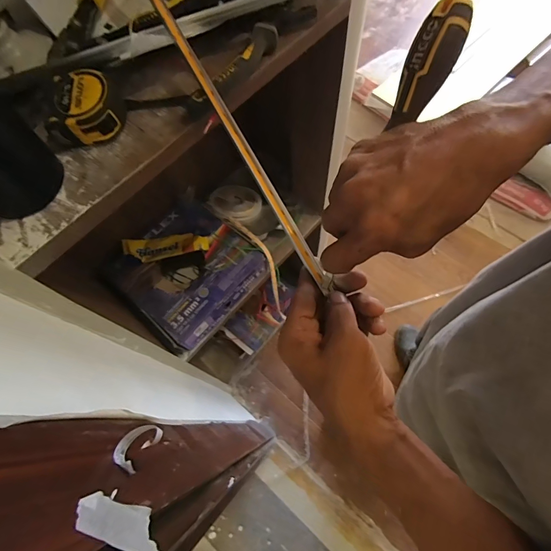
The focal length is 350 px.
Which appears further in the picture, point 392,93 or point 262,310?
point 392,93

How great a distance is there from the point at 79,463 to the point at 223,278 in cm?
59.8

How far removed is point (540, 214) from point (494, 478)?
1.455 meters

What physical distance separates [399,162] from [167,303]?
0.603 metres

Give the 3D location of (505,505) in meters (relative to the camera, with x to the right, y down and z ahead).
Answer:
(0.216, 0.216, 0.325)

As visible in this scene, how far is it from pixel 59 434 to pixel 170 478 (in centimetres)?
8.6

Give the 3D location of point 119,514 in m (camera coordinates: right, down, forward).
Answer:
(-0.067, 0.102, 0.148)

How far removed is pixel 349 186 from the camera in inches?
8.90

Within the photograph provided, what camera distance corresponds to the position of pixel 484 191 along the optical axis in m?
0.215

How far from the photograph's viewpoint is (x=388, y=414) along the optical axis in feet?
0.846

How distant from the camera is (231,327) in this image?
118.5 centimetres

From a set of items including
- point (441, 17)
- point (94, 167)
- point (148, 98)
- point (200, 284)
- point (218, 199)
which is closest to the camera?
point (441, 17)

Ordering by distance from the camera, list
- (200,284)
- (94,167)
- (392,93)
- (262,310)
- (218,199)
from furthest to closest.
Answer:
(392,93)
(262,310)
(218,199)
(200,284)
(94,167)

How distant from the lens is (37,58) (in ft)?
1.260

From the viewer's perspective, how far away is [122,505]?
0.153 meters

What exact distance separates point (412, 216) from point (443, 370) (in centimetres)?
25.2

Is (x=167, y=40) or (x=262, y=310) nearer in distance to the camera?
(x=167, y=40)

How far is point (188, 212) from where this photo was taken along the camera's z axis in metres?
0.808

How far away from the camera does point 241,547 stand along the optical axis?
3.540ft

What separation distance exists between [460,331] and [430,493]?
0.192 m

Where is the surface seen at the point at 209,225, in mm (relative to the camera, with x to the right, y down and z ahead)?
(-153, -116, 805)

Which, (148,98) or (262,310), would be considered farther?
(262,310)

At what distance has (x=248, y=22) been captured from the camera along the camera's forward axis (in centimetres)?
39.4
